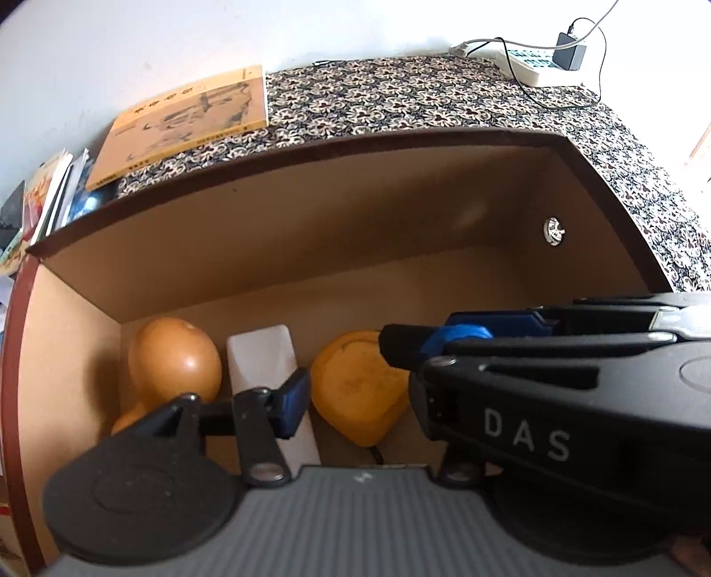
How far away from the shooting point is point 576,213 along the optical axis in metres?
0.157

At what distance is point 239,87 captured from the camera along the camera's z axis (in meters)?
0.349

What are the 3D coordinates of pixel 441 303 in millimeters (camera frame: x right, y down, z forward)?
(50, 6, 215)

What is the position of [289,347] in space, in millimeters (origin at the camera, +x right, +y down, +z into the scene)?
(-43, 30, 183)

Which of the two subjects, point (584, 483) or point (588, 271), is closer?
point (584, 483)

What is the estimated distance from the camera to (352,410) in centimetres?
15.6

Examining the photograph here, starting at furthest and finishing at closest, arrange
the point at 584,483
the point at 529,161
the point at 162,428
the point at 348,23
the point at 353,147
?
1. the point at 348,23
2. the point at 529,161
3. the point at 353,147
4. the point at 162,428
5. the point at 584,483

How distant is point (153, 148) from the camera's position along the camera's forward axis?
299mm

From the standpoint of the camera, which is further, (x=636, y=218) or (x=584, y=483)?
(x=636, y=218)

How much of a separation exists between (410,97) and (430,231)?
0.247 m

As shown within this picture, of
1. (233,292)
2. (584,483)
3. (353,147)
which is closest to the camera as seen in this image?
(584,483)

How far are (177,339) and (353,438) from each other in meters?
0.104

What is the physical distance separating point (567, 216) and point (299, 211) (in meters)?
0.152

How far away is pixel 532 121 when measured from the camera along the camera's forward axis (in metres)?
0.335

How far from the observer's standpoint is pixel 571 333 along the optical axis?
4.37 inches

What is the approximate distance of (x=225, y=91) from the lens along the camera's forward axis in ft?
1.135

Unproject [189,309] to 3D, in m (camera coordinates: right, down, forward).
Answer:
(-0.121, 0.010, 0.205)

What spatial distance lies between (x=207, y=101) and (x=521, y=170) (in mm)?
381

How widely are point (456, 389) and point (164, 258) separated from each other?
0.552 ft

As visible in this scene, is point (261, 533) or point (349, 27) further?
point (349, 27)

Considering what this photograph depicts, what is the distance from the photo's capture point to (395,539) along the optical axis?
43 millimetres

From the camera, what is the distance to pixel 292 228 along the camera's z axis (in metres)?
0.174

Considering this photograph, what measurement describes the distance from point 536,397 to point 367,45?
0.526 metres
